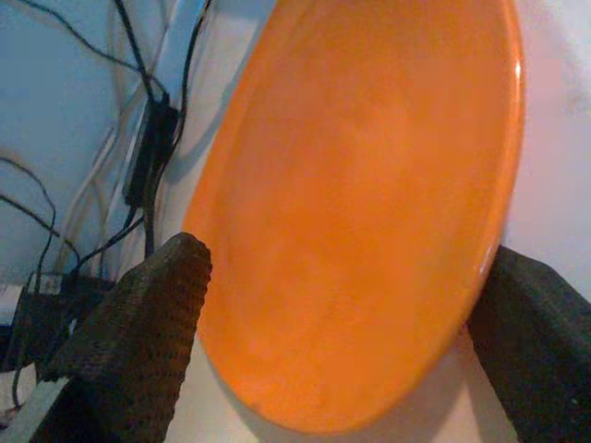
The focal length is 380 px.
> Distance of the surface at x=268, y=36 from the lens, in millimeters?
226 mm
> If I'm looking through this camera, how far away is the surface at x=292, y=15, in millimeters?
208 mm
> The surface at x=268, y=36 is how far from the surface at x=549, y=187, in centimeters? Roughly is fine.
19 cm
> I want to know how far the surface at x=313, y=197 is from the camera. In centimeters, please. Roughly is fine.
16 cm
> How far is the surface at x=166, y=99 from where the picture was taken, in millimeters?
441 mm
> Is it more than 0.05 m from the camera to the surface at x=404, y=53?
yes
